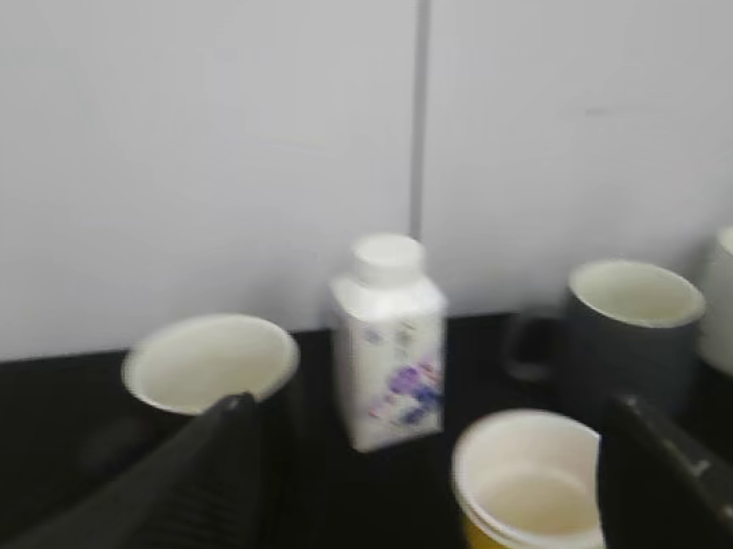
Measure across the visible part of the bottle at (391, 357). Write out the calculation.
True size ≈ 12.2 cm
Opposite edges: (385, 234), (396, 443)
Size in the image = √((396 - 385)² + (443 - 234)²) = 209 px
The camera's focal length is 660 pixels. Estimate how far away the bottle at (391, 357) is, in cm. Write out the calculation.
Distance from the camera = focal length × true size / size in the image = 660 × 12.2 / 209 = 38.5 cm
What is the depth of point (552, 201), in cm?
51.5
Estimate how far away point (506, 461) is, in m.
0.28
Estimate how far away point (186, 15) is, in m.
0.39
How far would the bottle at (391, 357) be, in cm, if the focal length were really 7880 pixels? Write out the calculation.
Distance from the camera = focal length × true size / size in the image = 7880 × 12.2 / 209 = 460.0 cm
